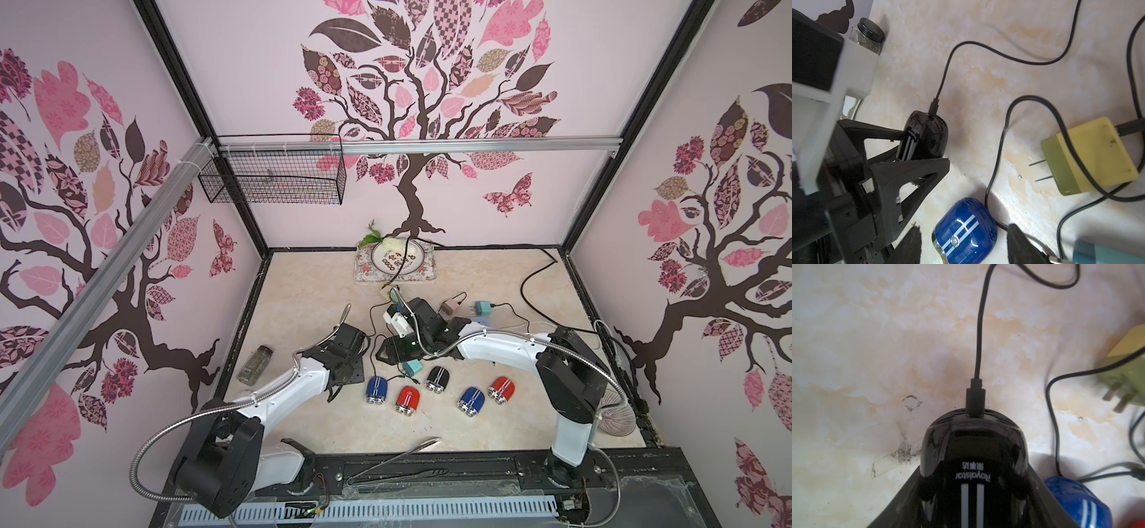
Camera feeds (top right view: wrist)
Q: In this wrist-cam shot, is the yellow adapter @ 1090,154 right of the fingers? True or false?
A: True
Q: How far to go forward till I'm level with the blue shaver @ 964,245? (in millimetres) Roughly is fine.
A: 43 mm
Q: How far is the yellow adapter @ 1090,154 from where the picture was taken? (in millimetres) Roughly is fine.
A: 114 mm
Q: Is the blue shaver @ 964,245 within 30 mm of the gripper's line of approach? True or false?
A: False
